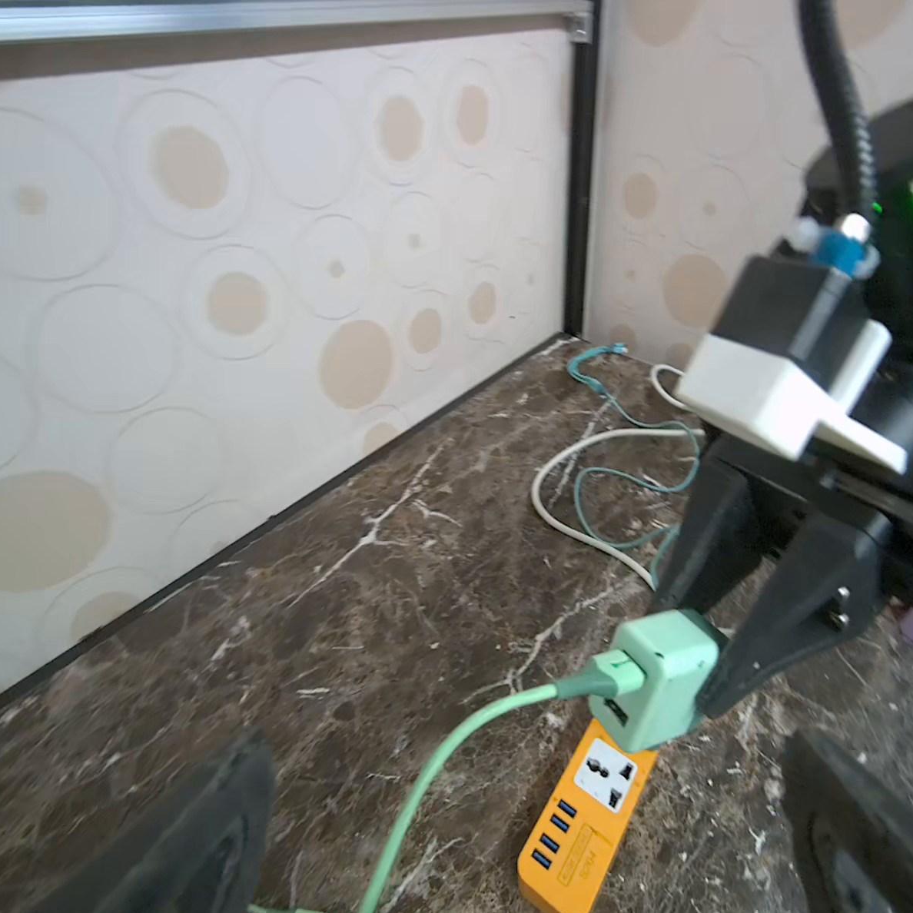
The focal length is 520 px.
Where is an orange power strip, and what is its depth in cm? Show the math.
Position in the image: (574, 840)
Edges: (546, 807), (620, 842)
Size in the image = √((620 - 546)² + (842 - 807)²) = 82 px
Real size ≈ 5.0 cm
Distance = focal length · real size / size in the image = 520 · 5.0 / 82 = 31.7 cm
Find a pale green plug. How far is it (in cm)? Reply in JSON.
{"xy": [672, 642], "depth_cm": 18.2}
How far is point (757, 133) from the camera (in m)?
0.65
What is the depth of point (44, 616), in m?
0.47
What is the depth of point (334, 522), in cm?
57.4
